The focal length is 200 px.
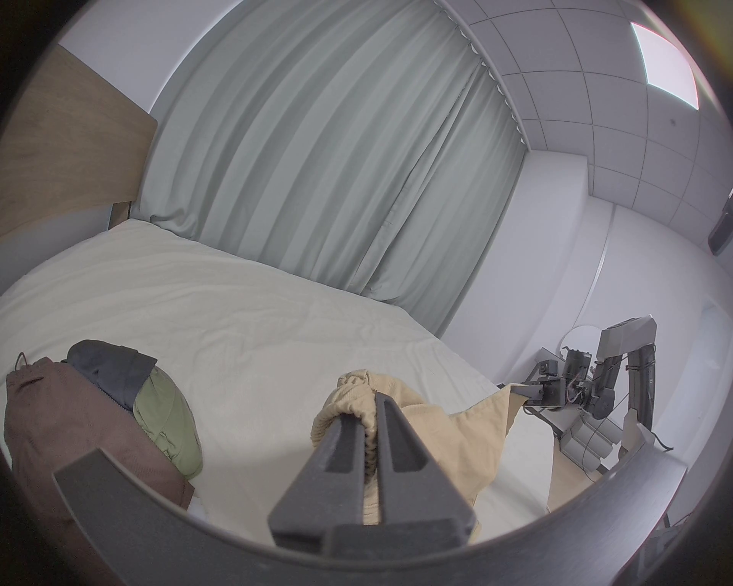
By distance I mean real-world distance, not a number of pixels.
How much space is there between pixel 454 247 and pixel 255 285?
1.67 meters

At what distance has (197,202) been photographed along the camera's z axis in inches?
29.17

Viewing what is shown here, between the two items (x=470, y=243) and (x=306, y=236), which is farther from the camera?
(x=470, y=243)

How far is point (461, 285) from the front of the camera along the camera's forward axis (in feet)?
6.61

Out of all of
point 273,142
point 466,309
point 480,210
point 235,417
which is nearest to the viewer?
point 235,417

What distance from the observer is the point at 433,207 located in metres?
1.43

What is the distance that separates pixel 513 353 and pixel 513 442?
161.6 cm

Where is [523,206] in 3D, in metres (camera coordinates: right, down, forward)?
(1.801, -0.995, 1.788)

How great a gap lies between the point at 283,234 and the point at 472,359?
2.13 meters

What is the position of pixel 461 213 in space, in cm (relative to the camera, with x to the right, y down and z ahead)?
(85.2, -71.6, 160.0)

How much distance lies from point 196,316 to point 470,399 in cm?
96.1

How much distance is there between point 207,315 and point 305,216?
0.80 meters

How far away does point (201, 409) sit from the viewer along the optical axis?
224mm

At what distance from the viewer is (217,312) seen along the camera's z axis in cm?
45.3

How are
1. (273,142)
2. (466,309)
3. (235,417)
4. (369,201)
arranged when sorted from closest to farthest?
(235,417)
(273,142)
(369,201)
(466,309)

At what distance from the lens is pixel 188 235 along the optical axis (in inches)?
30.38

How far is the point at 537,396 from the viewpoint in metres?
0.26

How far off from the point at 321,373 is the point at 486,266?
216.8 centimetres

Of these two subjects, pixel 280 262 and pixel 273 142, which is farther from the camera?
pixel 280 262

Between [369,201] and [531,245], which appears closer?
[369,201]

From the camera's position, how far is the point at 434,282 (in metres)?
1.83

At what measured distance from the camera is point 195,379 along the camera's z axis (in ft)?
0.86

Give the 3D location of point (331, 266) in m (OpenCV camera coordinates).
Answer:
(-0.235, -0.181, 1.304)
